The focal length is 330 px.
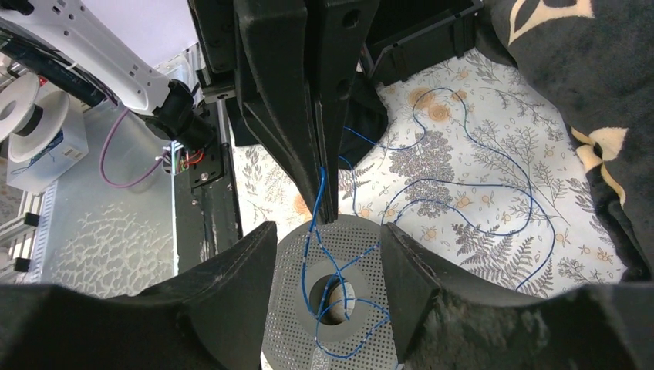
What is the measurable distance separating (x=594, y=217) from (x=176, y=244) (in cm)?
59.5

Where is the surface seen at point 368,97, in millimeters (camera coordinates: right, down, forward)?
(57, -137, 501)

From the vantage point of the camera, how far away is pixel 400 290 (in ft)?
0.341

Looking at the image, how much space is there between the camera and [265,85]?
0.128 m

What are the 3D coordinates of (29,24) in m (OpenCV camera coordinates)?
(-0.318, -0.174, 0.350)

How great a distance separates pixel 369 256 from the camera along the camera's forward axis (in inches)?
14.83

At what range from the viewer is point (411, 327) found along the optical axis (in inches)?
3.54

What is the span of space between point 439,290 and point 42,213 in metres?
0.967

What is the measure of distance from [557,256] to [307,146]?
0.350m

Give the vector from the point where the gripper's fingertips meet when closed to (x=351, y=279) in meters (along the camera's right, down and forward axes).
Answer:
(0.024, 0.083, 0.224)

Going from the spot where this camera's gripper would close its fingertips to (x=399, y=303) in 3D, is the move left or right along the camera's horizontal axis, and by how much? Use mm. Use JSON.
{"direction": "right", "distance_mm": 23}

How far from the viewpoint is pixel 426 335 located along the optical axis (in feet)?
0.248

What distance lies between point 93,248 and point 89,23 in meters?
0.438

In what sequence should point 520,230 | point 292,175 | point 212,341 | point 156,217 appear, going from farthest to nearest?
point 156,217 > point 520,230 > point 292,175 > point 212,341

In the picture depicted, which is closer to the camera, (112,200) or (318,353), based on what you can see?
(318,353)

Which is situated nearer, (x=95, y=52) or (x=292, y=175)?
(x=292, y=175)

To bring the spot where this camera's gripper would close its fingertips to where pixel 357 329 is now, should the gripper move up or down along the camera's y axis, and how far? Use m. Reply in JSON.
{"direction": "down", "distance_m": 0.130}

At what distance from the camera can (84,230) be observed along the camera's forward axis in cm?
67.5

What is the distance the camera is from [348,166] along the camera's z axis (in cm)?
50.0

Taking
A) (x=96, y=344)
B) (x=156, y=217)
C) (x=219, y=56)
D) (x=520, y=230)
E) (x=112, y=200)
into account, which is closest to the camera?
(x=96, y=344)

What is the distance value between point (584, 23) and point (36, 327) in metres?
0.425

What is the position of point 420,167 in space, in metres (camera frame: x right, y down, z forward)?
(0.127, -0.030, 0.467)

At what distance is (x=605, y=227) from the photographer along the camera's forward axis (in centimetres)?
35.7

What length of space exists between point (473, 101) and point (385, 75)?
135mm

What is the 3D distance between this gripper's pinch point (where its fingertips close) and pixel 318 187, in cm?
3.1

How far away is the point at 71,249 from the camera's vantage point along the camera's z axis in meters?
0.669

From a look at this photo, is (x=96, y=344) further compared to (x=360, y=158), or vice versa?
(x=360, y=158)
